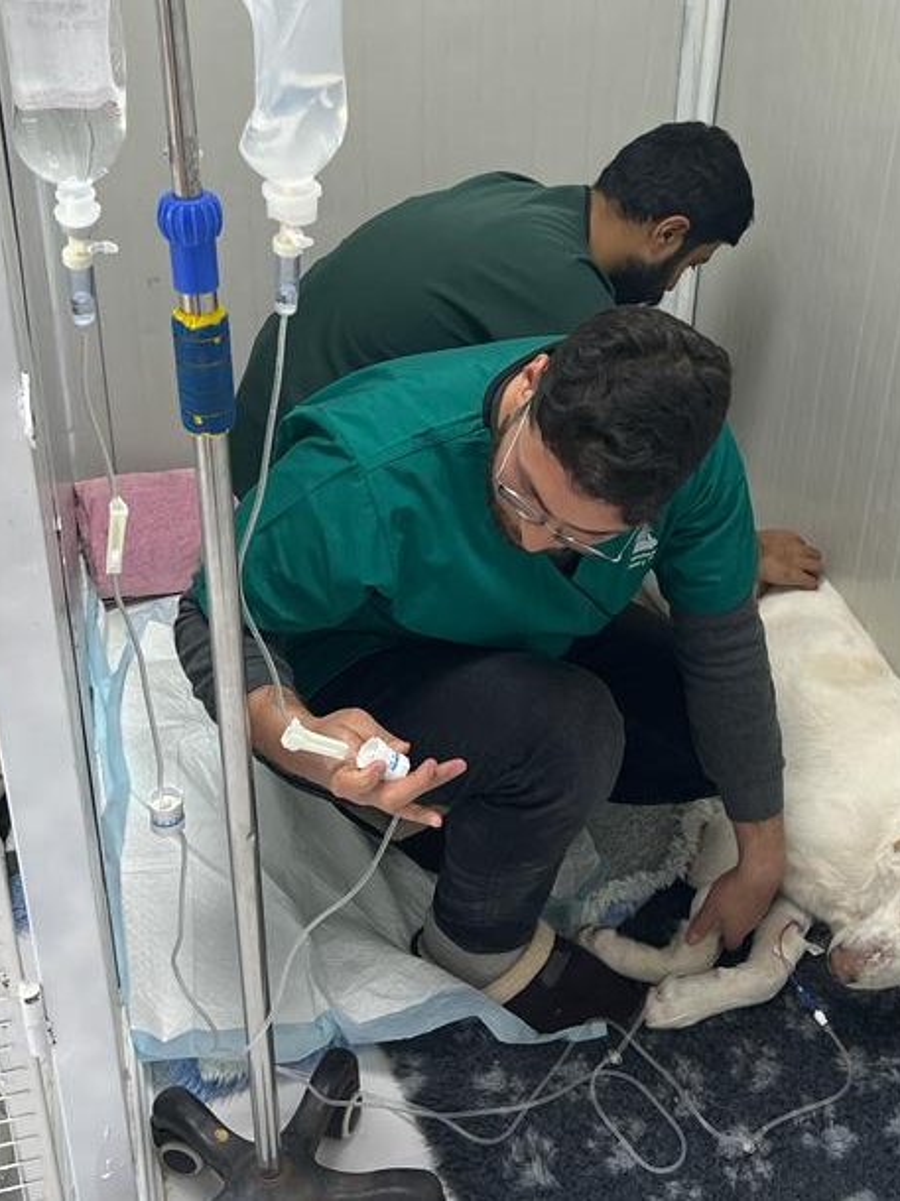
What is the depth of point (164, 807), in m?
1.245
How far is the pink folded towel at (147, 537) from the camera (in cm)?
221.7
